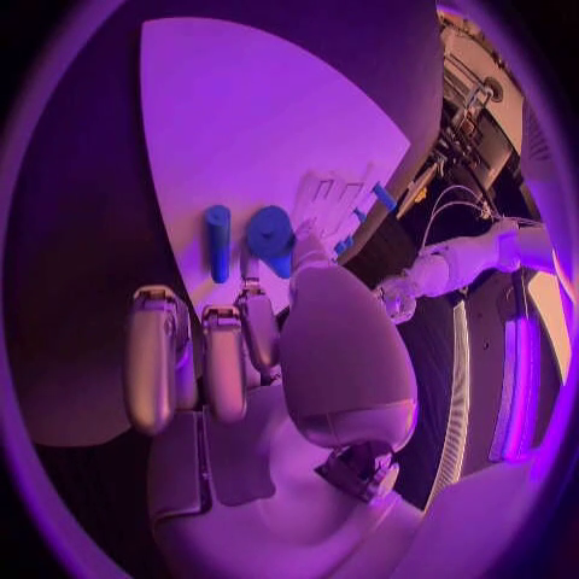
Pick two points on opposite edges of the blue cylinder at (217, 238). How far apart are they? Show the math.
Physical span ≈ 4.8 cm
Edge pixels: (217, 205), (217, 282)
Apparent span = 282 - 205 = 77 px
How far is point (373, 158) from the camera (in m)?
0.167
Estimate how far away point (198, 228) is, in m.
0.089
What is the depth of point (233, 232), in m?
0.114
